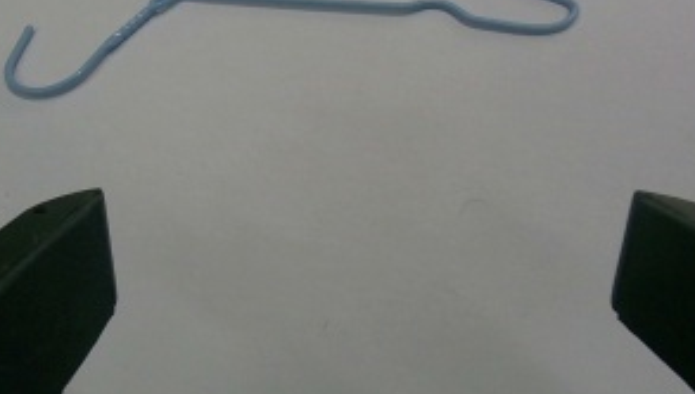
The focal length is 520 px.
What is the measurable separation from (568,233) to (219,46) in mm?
190

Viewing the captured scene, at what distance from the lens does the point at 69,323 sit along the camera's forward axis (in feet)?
0.245

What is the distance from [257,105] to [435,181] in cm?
9.2

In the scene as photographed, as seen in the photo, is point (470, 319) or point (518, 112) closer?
point (470, 319)

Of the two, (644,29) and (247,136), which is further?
(644,29)

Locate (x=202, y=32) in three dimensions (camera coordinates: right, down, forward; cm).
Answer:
(-7.9, -9.0, 27.4)

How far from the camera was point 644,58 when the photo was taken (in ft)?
0.845

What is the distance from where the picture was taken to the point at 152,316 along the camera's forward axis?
7.57 inches

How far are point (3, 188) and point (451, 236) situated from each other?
19.8 centimetres

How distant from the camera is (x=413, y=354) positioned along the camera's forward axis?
0.607 feet

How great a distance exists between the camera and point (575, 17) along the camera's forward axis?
0.884ft

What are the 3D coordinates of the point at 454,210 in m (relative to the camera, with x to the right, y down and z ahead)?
(0.043, 0.005, 0.215)

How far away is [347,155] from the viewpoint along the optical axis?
230mm

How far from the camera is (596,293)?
0.196 m

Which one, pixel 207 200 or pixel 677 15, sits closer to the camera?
pixel 207 200

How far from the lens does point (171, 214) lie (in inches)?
8.47

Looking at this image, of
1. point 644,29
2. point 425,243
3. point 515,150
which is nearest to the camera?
point 425,243

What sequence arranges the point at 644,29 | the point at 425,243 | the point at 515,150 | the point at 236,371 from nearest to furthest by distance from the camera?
the point at 236,371 < the point at 425,243 < the point at 515,150 < the point at 644,29

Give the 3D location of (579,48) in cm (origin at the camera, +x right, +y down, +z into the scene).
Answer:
(11.5, -7.4, 26.2)

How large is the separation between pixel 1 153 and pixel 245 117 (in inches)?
4.62

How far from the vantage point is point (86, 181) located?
0.224 metres

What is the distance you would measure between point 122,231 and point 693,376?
196 mm

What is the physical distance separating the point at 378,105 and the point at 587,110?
0.095 metres
